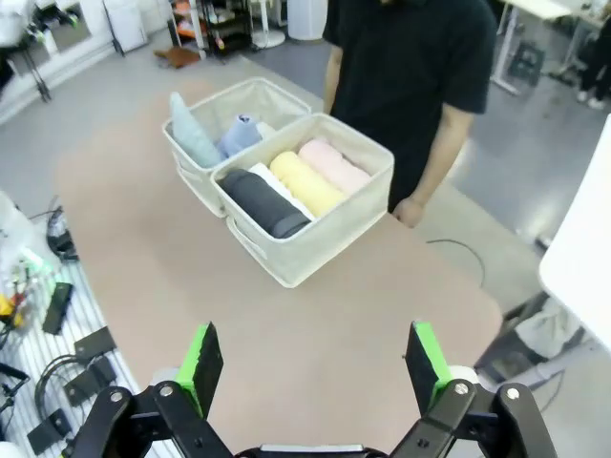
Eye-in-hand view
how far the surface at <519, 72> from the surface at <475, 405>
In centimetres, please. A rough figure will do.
375
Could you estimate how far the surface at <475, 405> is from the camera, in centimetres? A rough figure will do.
9
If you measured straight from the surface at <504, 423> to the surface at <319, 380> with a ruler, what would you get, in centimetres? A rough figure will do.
49
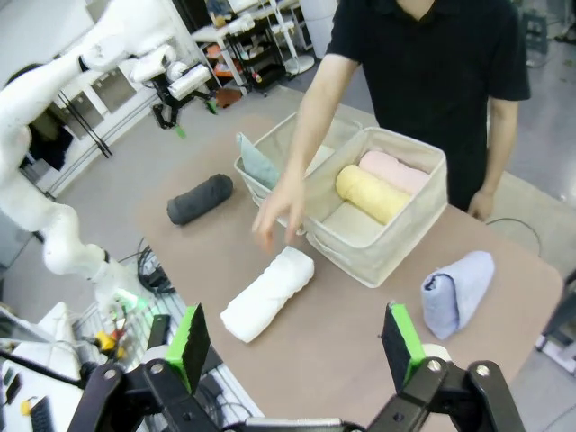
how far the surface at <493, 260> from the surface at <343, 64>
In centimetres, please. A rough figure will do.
53
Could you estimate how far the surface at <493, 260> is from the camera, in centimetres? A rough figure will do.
57
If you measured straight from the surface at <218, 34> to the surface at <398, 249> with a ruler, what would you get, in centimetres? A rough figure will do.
283
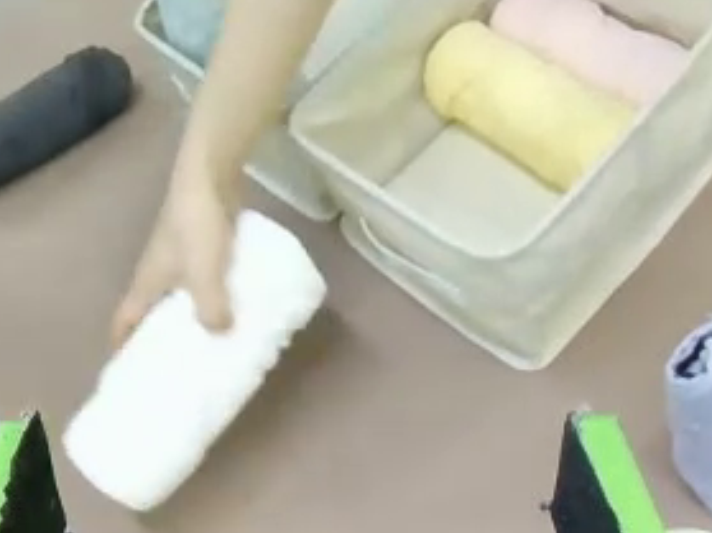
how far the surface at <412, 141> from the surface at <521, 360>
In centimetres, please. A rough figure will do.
22
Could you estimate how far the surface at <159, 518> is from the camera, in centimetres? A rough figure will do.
67
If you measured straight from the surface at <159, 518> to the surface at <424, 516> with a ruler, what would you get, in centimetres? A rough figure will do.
20
